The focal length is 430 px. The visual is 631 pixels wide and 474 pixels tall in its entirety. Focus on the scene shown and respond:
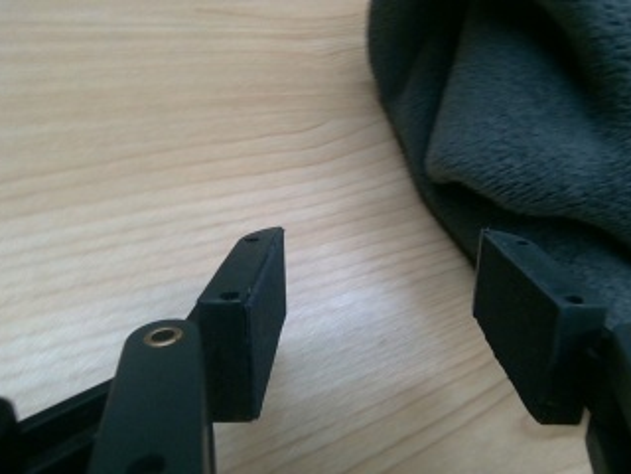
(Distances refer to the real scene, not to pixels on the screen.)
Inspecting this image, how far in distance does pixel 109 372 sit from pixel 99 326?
0.014m

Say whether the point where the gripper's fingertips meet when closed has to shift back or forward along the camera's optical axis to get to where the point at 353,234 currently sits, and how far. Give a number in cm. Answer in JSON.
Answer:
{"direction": "forward", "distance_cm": 3.8}

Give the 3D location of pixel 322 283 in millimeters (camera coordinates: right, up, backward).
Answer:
(2, -15, -139)

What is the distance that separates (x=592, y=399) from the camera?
0.066m

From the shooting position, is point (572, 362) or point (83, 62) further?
point (83, 62)

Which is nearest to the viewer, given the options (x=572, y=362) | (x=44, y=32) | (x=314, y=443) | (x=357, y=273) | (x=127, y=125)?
(x=572, y=362)

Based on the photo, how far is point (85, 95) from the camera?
18.0 cm

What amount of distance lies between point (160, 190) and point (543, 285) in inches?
5.00

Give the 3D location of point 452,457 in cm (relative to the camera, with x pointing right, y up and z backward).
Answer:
(3.7, -5.9, -11.2)

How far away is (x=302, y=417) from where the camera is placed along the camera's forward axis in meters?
0.115

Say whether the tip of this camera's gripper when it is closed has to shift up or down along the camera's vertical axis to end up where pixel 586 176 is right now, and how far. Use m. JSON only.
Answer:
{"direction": "up", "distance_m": 0.025}

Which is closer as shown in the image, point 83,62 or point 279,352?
point 279,352

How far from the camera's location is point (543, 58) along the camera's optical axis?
5.15 inches

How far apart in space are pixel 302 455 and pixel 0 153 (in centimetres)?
14.6

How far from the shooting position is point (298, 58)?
0.208 metres

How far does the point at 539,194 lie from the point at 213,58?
155 millimetres

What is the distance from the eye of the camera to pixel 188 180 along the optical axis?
0.517ft

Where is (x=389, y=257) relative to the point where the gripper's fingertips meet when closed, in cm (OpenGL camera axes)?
(0.9, 0.1, -3.3)

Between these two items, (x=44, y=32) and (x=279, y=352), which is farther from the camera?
(x=44, y=32)

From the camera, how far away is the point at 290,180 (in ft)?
0.532

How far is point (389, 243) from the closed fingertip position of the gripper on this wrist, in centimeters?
3.8

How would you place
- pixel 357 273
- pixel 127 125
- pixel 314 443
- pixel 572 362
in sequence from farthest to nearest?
pixel 127 125
pixel 357 273
pixel 314 443
pixel 572 362

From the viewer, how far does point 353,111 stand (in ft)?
0.616

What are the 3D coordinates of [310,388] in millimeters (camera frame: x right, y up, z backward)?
(-1, -42, -120)

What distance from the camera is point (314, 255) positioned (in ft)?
0.475

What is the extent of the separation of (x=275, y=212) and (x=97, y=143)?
0.073m

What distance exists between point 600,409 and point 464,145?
9.3cm
